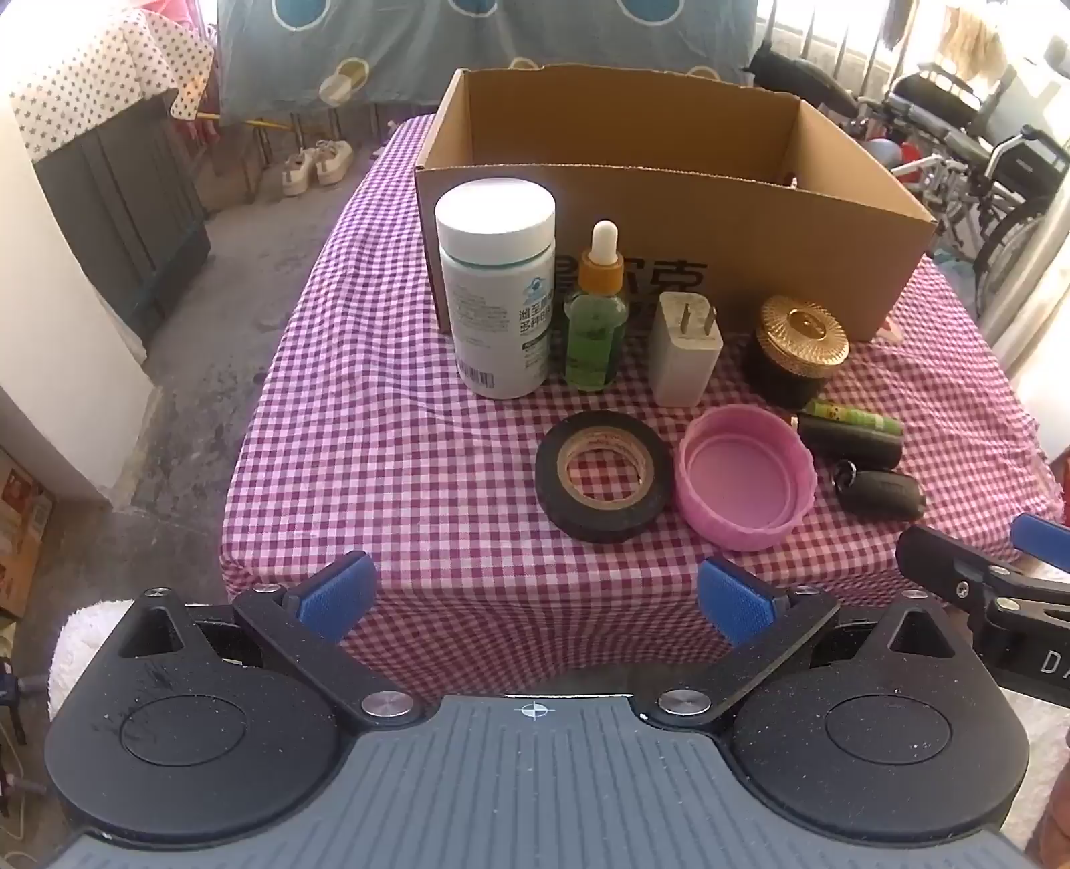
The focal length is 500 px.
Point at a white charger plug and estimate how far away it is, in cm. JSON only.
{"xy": [685, 349], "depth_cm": 22.9}
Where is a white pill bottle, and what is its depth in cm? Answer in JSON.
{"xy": [499, 293], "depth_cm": 20.6}
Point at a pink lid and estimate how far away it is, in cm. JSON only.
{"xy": [745, 478], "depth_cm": 23.6}
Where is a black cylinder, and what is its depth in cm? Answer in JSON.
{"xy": [850, 438], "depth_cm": 23.4}
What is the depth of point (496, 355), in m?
0.238
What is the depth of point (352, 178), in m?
1.346
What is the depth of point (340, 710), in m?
0.059
